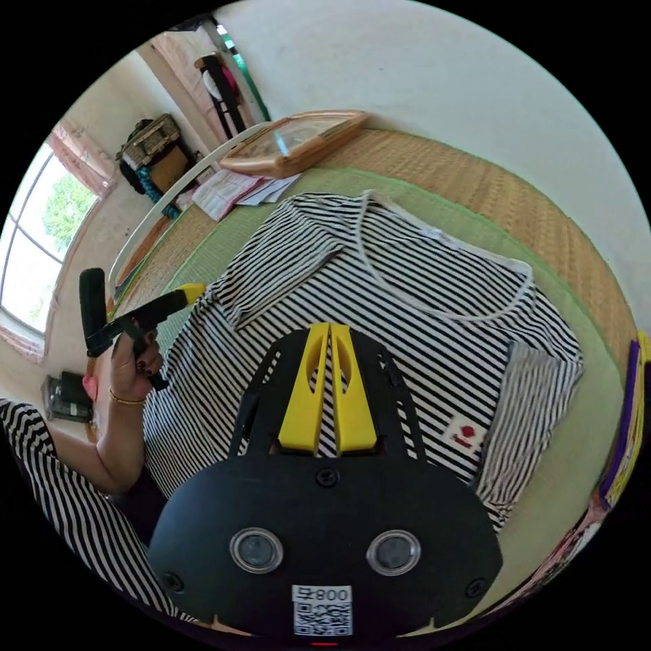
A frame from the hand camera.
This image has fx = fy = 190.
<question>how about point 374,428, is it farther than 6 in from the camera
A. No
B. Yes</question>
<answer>A</answer>
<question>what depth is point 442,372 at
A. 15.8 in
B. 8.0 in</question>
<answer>B</answer>
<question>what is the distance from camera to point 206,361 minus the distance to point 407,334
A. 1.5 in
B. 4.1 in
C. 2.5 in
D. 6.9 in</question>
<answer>C</answer>
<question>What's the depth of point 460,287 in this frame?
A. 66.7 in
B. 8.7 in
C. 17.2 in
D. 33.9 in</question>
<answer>B</answer>
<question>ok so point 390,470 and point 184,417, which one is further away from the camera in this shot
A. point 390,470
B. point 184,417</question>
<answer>B</answer>
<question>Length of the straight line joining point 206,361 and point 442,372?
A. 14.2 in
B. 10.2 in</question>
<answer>A</answer>
